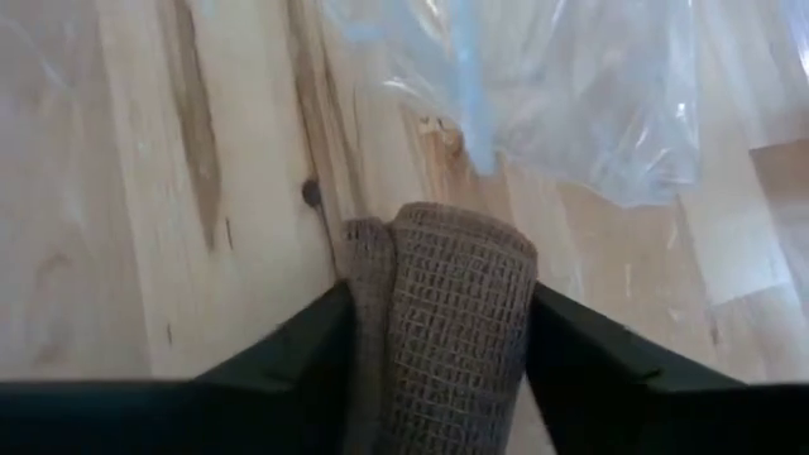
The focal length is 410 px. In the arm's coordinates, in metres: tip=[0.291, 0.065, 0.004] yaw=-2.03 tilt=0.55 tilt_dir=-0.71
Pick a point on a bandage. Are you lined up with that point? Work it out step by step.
Bandage: at (456, 303)
Spot straight below the gripper: (443, 296)
Gap right in the picture ~ -0.002 m
Gap up in the picture ~ -0.002 m
Picture right, in the arm's axes = (cos(yaw), sin(yaw)) = (cos(-2.03), sin(-2.03)) = (-0.443, -0.896)
Picture up, in the arm's axes = (-sin(yaw), cos(yaw)) = (0.896, -0.443)
Move = gap right * picture right + gap up * picture up = -0.002 * (-0.443, -0.896) + (-0.002) * (0.896, -0.443) = (-0.001, 0.003) m
Goal = tip + move = (0.291, 0.065) + (-0.001, 0.003) = (0.290, 0.068) m
Length of the move = sqrt((-0.001)**2 + 0.003**2) = 0.003 m
Lined up (within 0.02 m)? 0.003 < 0.02, so yes
